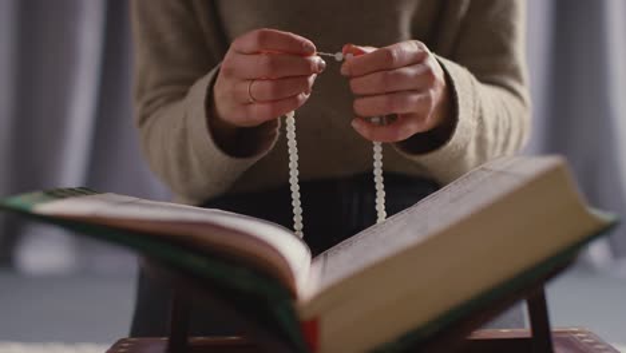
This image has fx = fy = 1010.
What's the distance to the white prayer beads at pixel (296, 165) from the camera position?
1053 mm.
